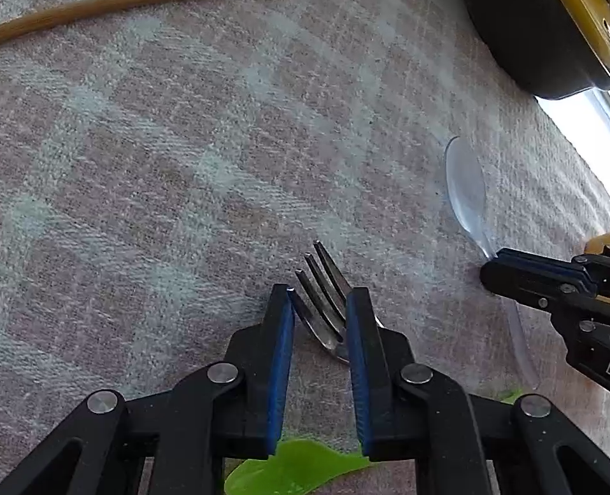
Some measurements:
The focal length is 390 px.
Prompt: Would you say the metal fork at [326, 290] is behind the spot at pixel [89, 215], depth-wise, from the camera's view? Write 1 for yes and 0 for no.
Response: 1

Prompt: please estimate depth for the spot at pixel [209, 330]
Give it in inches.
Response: 4.5 in

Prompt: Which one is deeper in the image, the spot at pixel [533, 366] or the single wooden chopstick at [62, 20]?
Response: the spot at pixel [533, 366]

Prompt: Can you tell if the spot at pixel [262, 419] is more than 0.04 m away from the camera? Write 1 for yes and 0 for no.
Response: 1

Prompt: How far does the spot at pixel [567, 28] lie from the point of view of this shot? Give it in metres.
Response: 0.186 m

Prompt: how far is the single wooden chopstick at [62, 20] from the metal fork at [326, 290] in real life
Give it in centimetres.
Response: 13.4 cm

